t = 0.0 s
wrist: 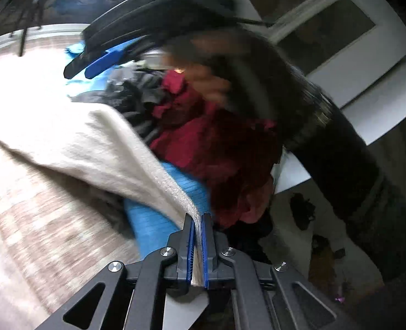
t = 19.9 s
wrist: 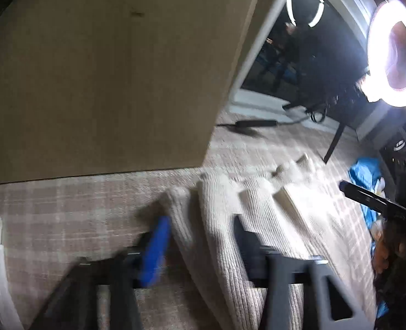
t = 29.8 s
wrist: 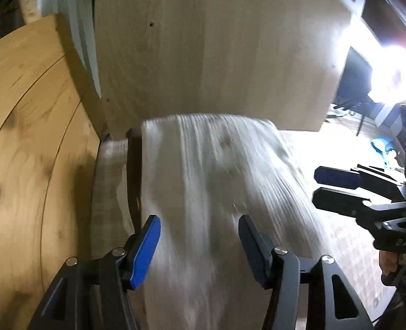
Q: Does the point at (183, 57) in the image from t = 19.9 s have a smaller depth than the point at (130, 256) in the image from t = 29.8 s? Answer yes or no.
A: no
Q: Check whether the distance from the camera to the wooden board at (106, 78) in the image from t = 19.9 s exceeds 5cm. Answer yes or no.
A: yes
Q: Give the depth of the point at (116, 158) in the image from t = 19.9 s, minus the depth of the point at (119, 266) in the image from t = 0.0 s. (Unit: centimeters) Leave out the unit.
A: 9.6
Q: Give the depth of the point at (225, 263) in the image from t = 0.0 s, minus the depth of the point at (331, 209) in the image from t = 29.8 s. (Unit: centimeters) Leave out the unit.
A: -3.7
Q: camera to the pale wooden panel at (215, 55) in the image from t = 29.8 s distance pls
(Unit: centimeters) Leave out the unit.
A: 29.2
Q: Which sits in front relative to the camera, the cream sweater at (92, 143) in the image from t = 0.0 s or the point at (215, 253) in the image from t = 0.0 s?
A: point at (215, 253) in the image from t = 0.0 s
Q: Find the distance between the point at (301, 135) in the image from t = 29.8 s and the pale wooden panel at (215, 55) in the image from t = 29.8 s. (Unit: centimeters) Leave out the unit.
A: 30.2
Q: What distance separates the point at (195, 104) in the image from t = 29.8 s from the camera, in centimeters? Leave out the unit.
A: 35.9
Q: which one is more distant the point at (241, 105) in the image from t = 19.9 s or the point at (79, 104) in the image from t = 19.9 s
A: point at (241, 105) in the image from t = 19.9 s
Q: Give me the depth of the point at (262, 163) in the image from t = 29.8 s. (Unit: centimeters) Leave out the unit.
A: 16.7
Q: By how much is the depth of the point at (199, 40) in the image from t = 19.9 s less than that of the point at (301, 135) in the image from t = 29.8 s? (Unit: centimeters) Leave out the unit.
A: 30.9
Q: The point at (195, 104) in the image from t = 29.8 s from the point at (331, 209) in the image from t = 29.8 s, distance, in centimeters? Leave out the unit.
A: 32.6
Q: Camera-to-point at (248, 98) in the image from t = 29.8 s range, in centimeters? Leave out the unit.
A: 36.1
